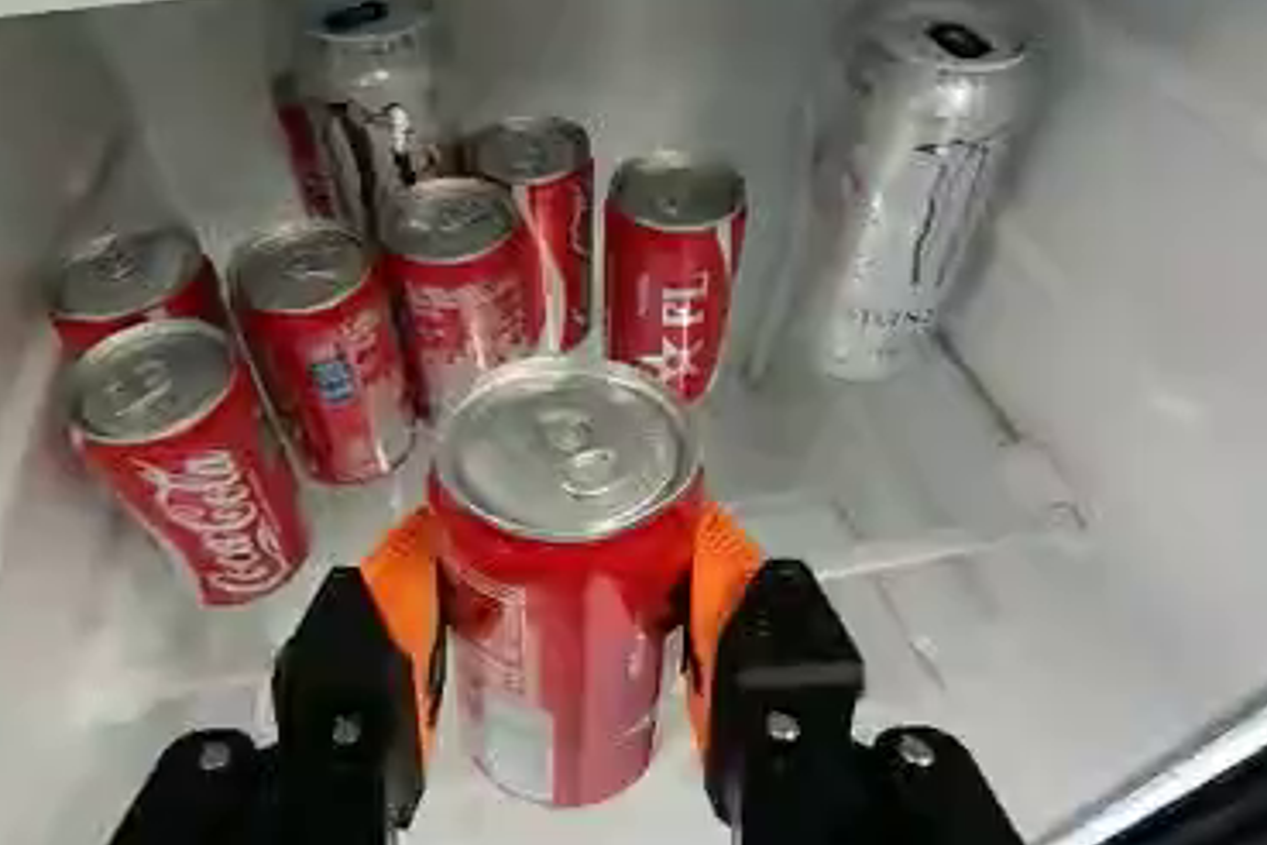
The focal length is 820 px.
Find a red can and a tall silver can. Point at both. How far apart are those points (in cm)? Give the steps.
Red can: at (163, 400), depth ≈ 25.7 cm
Tall silver can: at (942, 73), depth ≈ 28.2 cm
Offset across the image ≈ 28.1 cm
Depth offset = 28.2 - 25.7 = 2.5 cm
Straight-line distance = sqrt(offset across the image^2 + depth offset^2) = sqrt(28.1^2 + 2.5^2) = 28.2 cm
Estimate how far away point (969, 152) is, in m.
0.296
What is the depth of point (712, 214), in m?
0.318
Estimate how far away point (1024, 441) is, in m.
0.358
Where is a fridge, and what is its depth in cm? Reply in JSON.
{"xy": [1224, 520], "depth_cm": 26.9}
